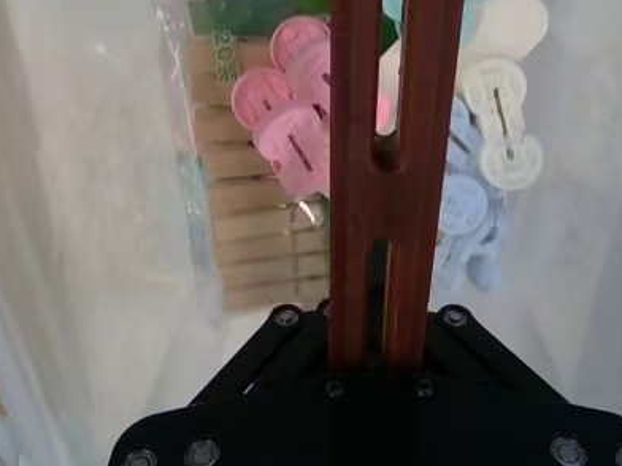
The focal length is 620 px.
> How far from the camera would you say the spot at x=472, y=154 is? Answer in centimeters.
26.9
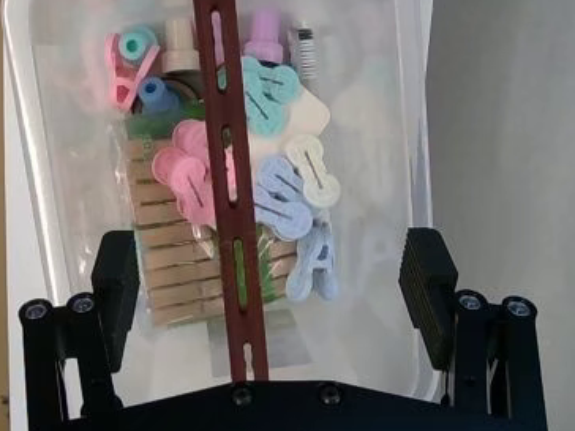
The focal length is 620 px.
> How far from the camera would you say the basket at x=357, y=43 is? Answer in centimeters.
43.5
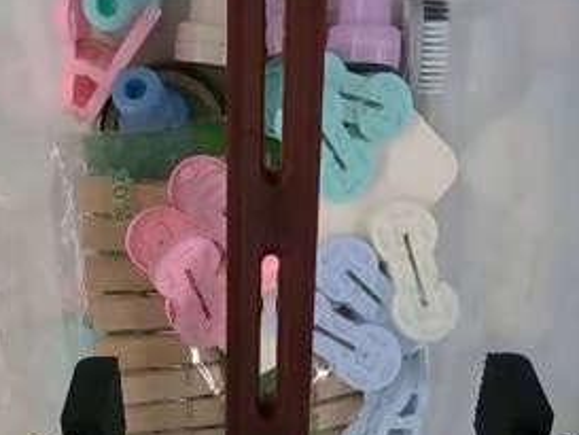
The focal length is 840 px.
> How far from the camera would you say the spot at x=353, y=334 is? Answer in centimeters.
30.9
